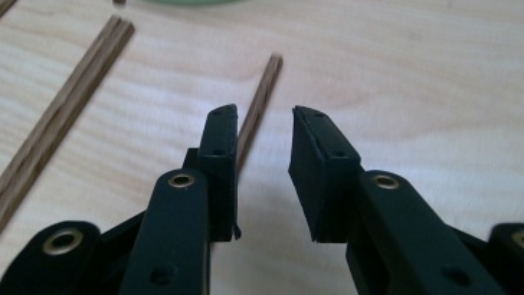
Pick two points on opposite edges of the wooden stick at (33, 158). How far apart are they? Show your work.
Physical size ≈ 1.4 cm
Endpoints: (19, 149), (44, 166)
Size in the image = sqrt((44 - 19)^2 + (166 - 149)^2) = 30 px
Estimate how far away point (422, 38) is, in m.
0.165
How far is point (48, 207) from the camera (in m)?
0.133
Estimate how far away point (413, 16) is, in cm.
17.2
